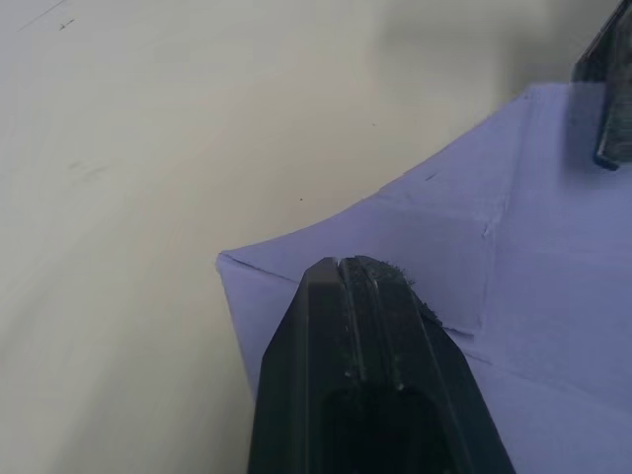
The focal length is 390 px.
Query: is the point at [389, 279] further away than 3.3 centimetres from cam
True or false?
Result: true
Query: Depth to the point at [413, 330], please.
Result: 6.3 centimetres
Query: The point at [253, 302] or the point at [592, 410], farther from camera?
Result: the point at [253, 302]
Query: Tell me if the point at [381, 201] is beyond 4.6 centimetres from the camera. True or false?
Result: true
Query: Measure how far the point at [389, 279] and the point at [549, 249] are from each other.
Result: 4.7 centimetres
